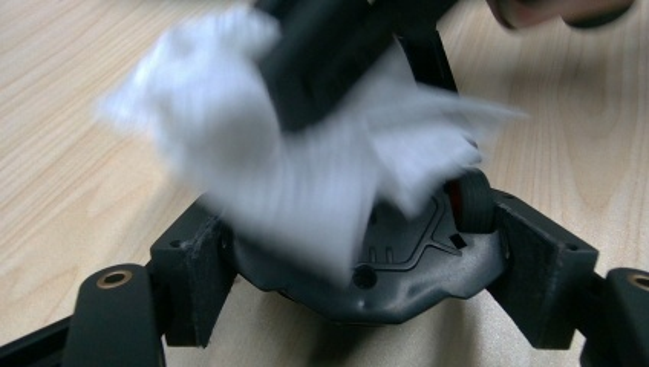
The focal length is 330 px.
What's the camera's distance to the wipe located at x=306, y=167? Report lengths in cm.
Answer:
approximately 6.4 cm
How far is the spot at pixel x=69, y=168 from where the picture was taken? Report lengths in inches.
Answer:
approximately 6.0 in
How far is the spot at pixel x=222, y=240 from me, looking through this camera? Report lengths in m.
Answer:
approximately 0.074 m
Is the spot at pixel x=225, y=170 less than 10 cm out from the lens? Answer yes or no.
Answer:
yes
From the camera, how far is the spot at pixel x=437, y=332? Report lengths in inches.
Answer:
approximately 4.0 in
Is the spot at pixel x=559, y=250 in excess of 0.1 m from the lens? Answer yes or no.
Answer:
no
